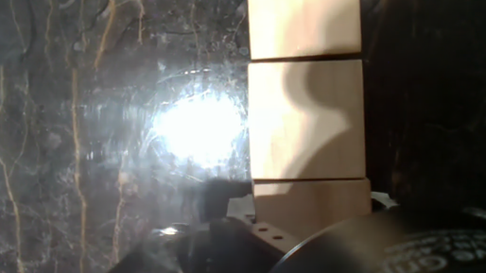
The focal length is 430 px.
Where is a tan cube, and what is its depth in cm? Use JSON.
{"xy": [302, 206], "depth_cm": 18.3}
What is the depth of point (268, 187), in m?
0.18
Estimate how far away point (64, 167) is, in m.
0.24
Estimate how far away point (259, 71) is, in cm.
18.4
